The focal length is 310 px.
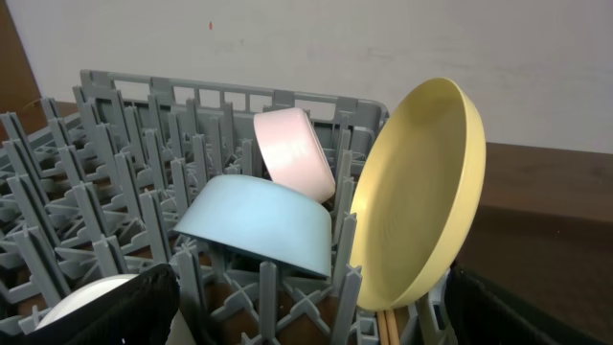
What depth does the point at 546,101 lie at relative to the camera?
56.9 centimetres

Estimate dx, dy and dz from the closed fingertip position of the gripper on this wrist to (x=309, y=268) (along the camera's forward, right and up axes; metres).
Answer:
(0.097, 0.001, -0.025)

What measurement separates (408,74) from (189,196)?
0.44m

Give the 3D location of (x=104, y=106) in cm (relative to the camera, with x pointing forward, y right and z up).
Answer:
(50.0, -33.1, 10.7)

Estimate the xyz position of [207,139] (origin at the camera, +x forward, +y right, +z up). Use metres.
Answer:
(0.494, -0.161, 0.053)

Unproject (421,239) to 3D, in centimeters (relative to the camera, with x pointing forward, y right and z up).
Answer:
(22.3, 8.1, -4.8)

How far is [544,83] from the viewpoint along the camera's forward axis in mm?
555

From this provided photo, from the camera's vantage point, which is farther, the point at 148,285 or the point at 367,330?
the point at 367,330

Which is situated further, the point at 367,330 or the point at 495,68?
the point at 495,68

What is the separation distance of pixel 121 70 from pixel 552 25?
29.92 inches

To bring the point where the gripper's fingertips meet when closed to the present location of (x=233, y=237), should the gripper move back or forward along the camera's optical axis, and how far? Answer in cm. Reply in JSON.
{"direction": "forward", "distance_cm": 8.6}

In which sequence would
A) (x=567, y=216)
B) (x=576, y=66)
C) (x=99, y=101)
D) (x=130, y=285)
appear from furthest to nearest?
(x=576, y=66) > (x=99, y=101) > (x=567, y=216) > (x=130, y=285)

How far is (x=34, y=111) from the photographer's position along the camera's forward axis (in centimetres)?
57.3

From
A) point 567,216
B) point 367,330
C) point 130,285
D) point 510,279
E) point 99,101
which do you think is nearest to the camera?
point 130,285

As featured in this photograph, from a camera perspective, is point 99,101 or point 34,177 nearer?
point 34,177

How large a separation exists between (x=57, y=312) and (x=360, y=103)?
40.5 cm

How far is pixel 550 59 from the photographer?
0.53 meters

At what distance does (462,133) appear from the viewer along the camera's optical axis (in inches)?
7.14

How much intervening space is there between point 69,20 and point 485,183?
75.4 centimetres

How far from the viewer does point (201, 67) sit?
0.57 metres

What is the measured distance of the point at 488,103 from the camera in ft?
1.89

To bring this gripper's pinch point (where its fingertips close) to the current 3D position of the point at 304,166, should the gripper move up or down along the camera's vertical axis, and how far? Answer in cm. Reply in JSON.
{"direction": "up", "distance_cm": 3.9}

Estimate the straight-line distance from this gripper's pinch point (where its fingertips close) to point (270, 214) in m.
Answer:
0.10

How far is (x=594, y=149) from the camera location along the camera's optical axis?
616 millimetres

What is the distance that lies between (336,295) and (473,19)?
0.50 m

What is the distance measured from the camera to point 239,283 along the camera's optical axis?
0.924ft

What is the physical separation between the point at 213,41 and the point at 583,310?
2.026 feet
